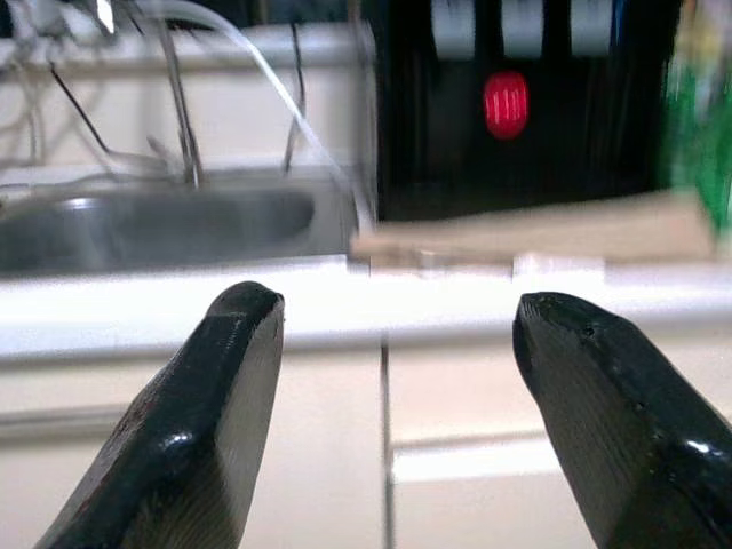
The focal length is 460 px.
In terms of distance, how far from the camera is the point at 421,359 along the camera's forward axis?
0.384 metres

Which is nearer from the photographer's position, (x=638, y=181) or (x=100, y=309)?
(x=100, y=309)

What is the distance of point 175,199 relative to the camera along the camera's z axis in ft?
2.432

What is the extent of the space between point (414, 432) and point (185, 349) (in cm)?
37.1

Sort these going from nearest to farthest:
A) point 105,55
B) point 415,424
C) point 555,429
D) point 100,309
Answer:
point 555,429, point 100,309, point 415,424, point 105,55

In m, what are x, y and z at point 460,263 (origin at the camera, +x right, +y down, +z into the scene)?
(0.079, -0.008, 0.383)

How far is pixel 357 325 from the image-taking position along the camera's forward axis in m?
0.352

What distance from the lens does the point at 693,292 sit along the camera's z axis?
376 mm

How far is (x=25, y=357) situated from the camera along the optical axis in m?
0.345

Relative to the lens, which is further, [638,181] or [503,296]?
[638,181]

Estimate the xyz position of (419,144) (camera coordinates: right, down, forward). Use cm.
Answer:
(5.7, -13.7, 48.6)

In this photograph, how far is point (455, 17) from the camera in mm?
440

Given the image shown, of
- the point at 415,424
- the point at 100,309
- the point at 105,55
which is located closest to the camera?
the point at 100,309

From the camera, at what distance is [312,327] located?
1.140 ft

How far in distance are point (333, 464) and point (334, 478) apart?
0.056ft

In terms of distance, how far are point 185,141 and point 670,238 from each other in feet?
2.250

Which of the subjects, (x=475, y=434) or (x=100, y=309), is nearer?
(x=100, y=309)

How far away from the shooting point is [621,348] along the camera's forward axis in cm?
7.1

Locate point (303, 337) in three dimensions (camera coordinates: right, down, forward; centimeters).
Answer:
(-4.8, 5.0, 35.0)

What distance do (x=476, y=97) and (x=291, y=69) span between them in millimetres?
404

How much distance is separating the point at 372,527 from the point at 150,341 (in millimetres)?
287

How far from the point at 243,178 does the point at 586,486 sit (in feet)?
2.686

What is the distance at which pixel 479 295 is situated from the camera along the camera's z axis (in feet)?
1.190
